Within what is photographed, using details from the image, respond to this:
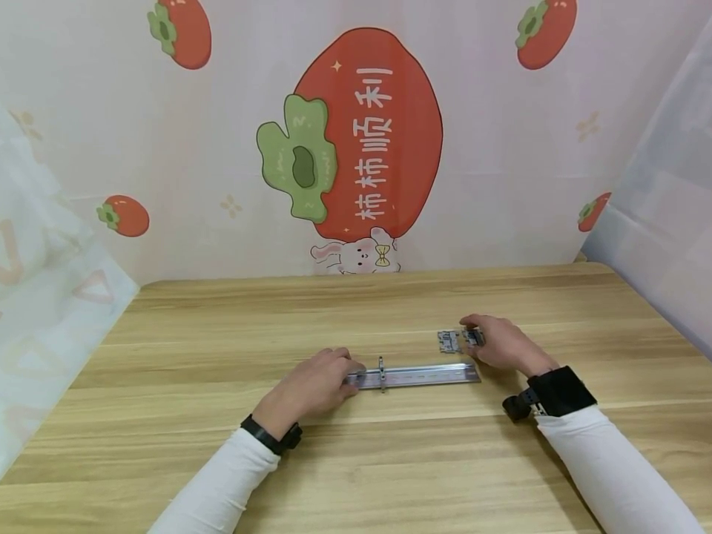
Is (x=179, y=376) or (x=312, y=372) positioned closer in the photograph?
(x=312, y=372)

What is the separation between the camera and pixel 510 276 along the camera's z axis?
0.732m

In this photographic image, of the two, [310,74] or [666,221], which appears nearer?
[310,74]

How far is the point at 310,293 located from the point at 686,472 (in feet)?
2.004

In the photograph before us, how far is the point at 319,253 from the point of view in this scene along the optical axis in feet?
2.334

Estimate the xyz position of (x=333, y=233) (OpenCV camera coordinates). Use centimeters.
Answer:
(-4.5, -7.4, 69.8)

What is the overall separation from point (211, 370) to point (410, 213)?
45.2 cm

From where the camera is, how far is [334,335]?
0.619m

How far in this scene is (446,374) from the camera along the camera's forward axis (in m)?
0.536

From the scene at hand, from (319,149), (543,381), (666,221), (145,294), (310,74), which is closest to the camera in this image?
(543,381)

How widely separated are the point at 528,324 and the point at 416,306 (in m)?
0.198

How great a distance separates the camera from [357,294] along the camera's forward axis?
0.702 metres

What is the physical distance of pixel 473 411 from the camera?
1.595ft

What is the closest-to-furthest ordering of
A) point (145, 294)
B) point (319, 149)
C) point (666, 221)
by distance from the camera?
point (319, 149) → point (666, 221) → point (145, 294)

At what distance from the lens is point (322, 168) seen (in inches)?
22.55

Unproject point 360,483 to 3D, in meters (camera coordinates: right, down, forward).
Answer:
(0.005, 0.286, 0.415)

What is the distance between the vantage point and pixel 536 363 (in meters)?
0.431

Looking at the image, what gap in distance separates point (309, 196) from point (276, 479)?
463 millimetres

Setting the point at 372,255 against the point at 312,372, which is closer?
the point at 312,372

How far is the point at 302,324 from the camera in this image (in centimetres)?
64.1

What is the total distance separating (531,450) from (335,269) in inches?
19.28

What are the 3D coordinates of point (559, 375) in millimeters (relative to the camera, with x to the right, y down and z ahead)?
(244, 144, 413)

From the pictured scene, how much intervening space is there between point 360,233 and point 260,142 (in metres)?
0.265
